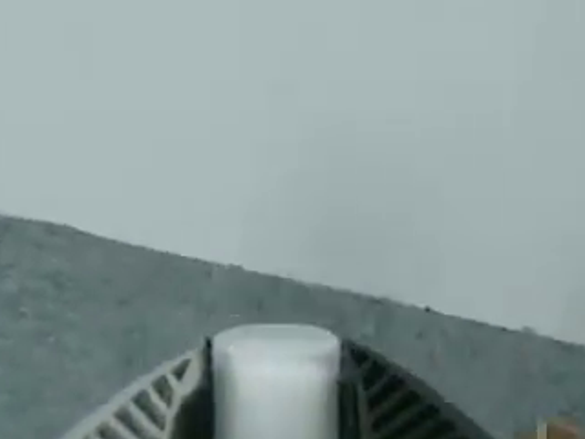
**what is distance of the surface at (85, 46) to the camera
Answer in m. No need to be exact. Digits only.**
0.47

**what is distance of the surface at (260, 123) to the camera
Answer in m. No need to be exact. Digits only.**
0.49

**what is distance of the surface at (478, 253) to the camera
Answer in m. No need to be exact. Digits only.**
0.54

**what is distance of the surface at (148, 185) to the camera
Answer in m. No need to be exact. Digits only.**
0.53

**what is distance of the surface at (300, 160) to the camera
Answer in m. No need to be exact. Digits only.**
0.50

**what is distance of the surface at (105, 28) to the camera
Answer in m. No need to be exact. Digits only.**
0.46

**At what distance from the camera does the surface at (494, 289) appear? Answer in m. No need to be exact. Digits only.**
0.55

